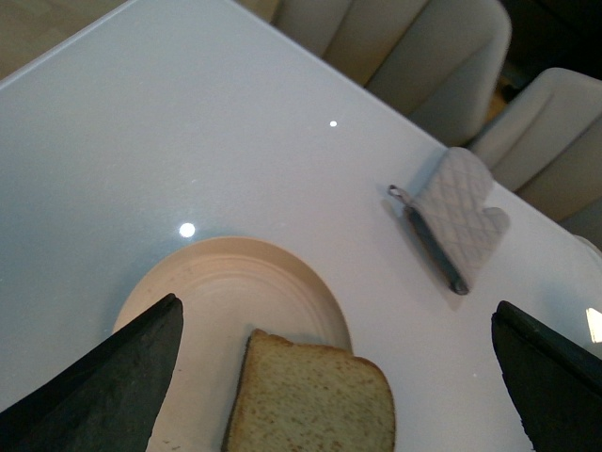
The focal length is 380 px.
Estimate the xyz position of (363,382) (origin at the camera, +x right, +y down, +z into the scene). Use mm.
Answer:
(56, 134, 330)

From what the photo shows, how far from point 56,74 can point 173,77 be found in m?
0.129

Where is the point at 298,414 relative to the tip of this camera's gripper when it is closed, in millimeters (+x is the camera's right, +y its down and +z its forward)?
(-10, 127, 200)

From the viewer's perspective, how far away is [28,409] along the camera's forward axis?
0.061 meters

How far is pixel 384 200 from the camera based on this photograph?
53.8 cm

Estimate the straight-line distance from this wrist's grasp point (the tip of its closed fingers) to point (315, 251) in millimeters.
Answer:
342

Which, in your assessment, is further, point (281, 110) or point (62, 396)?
point (281, 110)

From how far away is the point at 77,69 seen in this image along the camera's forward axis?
0.423 m

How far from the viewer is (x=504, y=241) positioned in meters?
0.624

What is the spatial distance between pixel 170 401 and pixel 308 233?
235mm

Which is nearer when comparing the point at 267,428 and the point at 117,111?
the point at 267,428

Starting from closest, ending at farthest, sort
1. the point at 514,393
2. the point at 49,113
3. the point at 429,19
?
the point at 514,393 < the point at 49,113 < the point at 429,19

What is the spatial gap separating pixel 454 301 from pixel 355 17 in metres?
0.564

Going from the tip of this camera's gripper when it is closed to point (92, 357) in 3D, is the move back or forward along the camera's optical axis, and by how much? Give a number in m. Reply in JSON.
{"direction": "back", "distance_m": 0.028}

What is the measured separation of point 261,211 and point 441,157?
352mm

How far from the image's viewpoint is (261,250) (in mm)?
379

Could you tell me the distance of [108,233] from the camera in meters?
0.351

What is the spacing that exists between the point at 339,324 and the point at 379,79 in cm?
62.8

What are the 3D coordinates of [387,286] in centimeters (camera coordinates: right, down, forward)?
(10.7, 6.9, 46.4)

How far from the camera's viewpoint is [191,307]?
1.117 ft

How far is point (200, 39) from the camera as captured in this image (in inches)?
21.09

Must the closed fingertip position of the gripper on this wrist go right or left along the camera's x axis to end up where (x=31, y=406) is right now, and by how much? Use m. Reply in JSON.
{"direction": "left", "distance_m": 0.054}

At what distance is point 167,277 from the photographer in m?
0.337

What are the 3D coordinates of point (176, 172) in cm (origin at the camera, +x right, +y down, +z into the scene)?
(-13.7, -6.4, 41.5)

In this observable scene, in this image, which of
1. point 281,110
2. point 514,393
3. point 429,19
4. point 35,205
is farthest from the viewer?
point 429,19

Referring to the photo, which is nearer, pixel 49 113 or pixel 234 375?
pixel 234 375

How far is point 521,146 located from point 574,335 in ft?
1.292
